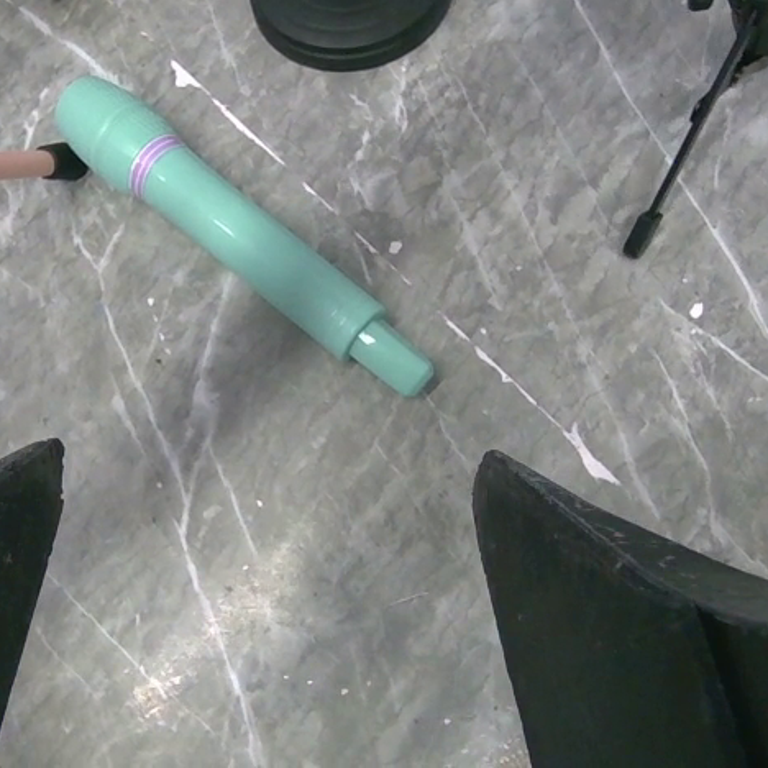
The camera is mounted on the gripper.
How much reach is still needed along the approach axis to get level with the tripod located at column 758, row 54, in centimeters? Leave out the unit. 23.4
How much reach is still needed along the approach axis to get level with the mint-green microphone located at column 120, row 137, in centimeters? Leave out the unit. 23.2
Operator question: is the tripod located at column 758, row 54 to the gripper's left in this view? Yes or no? no
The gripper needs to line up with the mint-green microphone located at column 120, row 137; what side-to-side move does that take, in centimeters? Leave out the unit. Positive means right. -8.3
